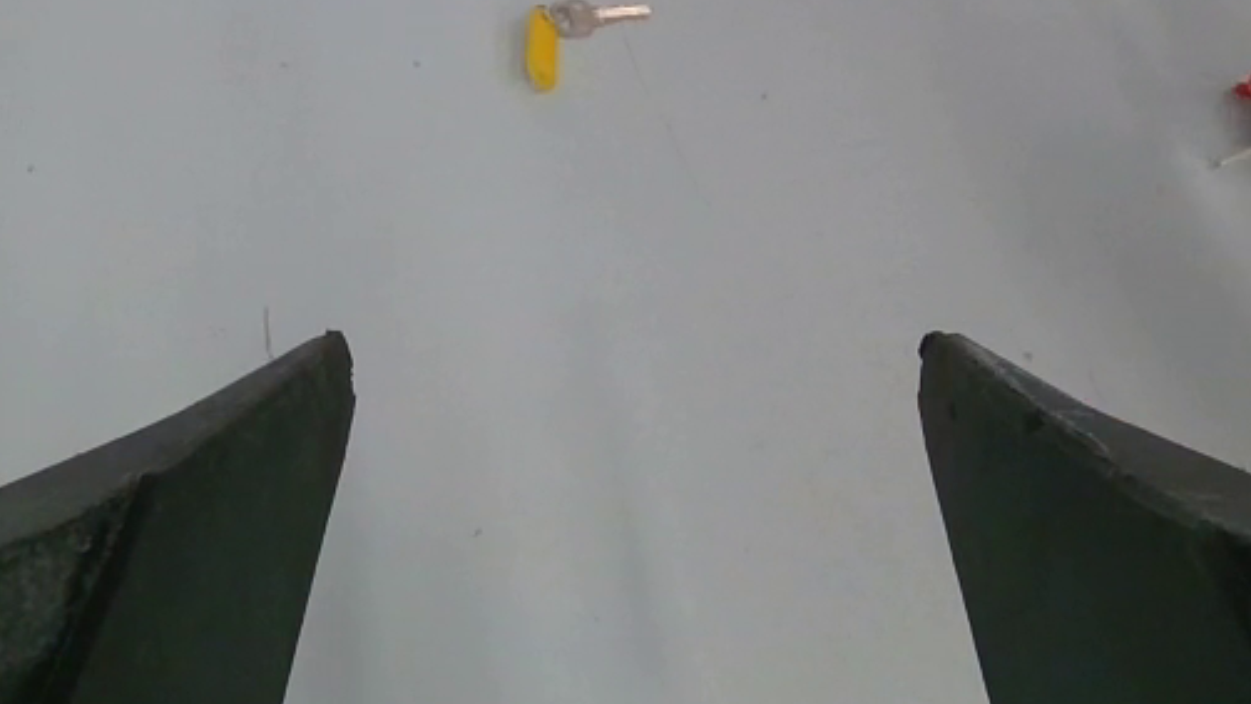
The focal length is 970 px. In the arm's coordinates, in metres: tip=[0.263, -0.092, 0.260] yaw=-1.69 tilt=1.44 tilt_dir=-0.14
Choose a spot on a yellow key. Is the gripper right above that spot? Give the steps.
Yellow key: pixel (540, 48)
Where the gripper would land: (569, 647)
Offset right in the picture ≈ -0.024 m
Offset up in the picture ≈ 0.280 m
Picture right, in the arm's axes = (cos(yaw), sin(yaw)) = (cos(-1.69), sin(-1.69)) = (-0.119, -0.993)
Picture up, in the arm's axes = (-sin(yaw), cos(yaw)) = (0.993, -0.119)
Move = offset right × picture right + offset up × picture up = -0.024 × (-0.119, -0.993) + 0.280 × (0.993, -0.119) = (0.281, -0.009) m
New position = tip + move = (0.263, -0.092) + (0.281, -0.009) = (0.544, -0.101) m
Length of the move = √(0.281² + (-0.009)²) = 0.281 m
Lined up (within 0.02 m)? 0.281 ≥ 0.02, so no
